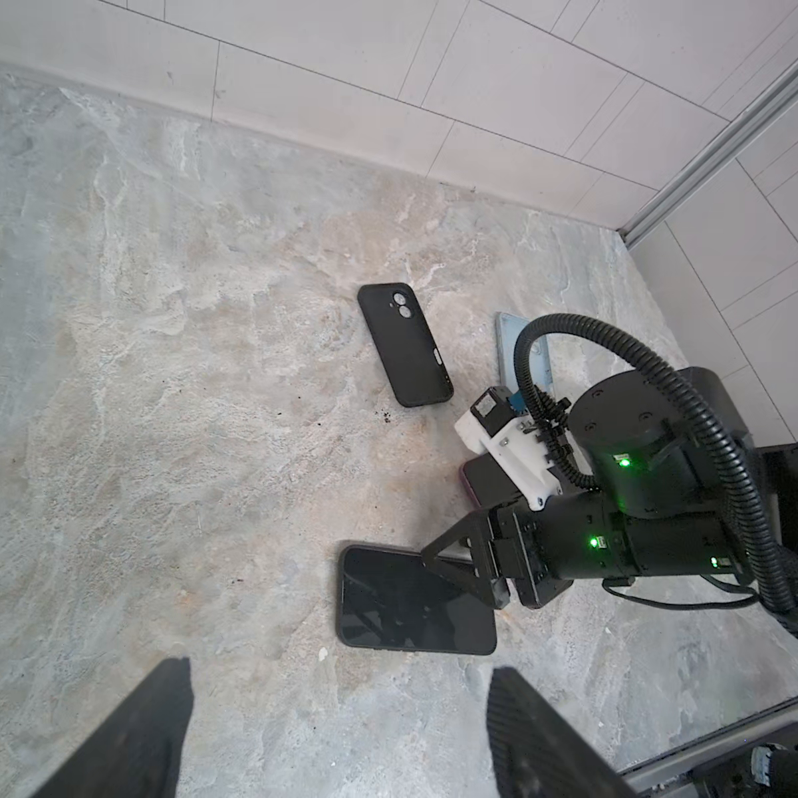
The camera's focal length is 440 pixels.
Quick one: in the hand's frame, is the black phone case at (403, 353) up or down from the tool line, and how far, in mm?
Down 70 millimeters.
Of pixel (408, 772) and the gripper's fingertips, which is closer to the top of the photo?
The gripper's fingertips.
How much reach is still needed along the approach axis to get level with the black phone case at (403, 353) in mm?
421 millimeters.
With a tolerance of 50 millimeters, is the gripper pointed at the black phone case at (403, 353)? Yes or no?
No.
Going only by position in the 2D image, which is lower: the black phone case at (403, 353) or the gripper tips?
The gripper tips.
